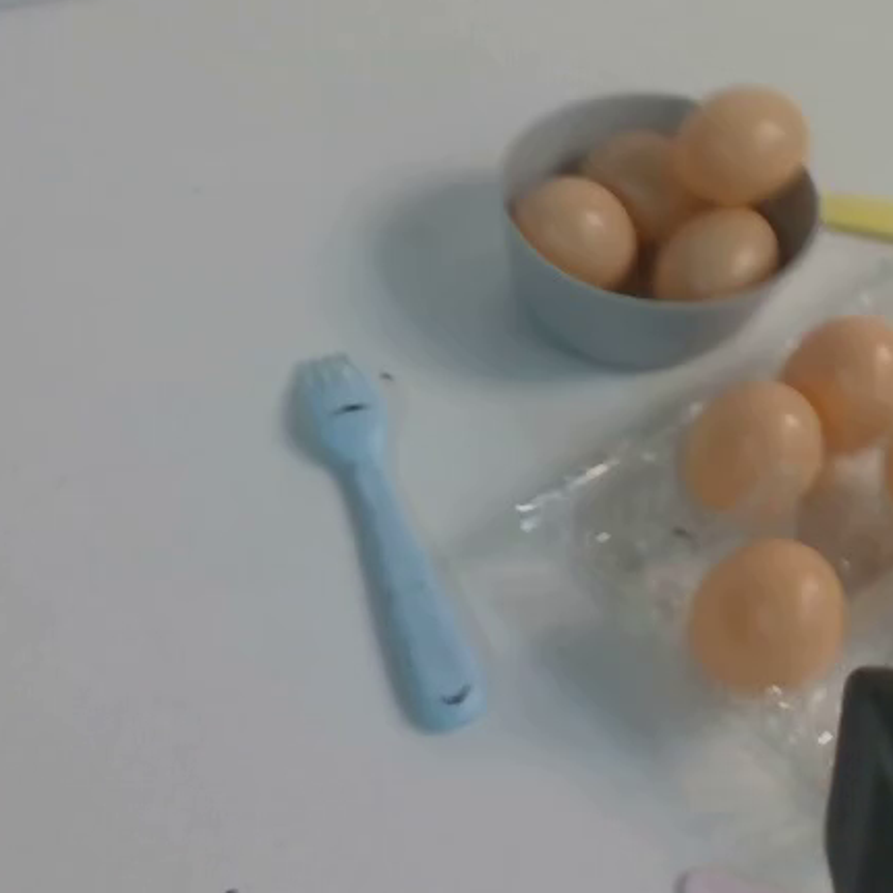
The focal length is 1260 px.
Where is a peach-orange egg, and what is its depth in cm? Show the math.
Location: (574, 220)
Opposite edges: (540, 186), (626, 273)
Size in pixels = √((626 - 540)² + (273 - 186)²) = 122 px
True size ≈ 4.7 cm
Depth = focal length · true size / size in pixels = 1260 · 4.7 / 122 = 48.5 cm
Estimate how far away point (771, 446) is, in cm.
39.6
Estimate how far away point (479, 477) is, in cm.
45.2
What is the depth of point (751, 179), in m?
0.464
